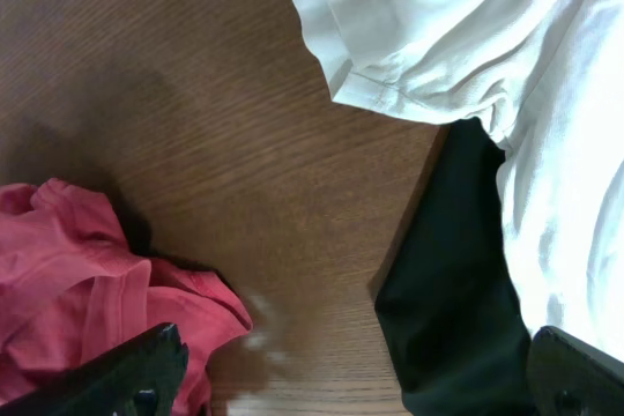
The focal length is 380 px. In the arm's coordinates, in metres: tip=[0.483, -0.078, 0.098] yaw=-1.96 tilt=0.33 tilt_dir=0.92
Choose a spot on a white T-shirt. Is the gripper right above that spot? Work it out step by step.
White T-shirt: pixel (588, 80)
Going straight down, the gripper lands at: (420, 213)
Gap right in the image ≈ 0.057 m
Gap up in the image ≈ 0.063 m
Image right, in the arm's axes = (cos(yaw), sin(yaw)) = (cos(-1.96), sin(-1.96)) = (-0.379, -0.925)
Image up, in the arm's axes = (-sin(yaw), cos(yaw)) = (0.925, -0.379)
Move = gap right · image right + gap up · image up = 0.057 · (-0.379, -0.925) + 0.063 · (0.925, -0.379) = (0.037, -0.077) m
Target = tip + move = (0.483, -0.078) + (0.037, -0.077) = (0.520, -0.155) m
Length of the move = √(0.037² + (-0.077)²) = 0.085 m
Lined up (within 0.02 m)? 0.085 ≥ 0.02, so no
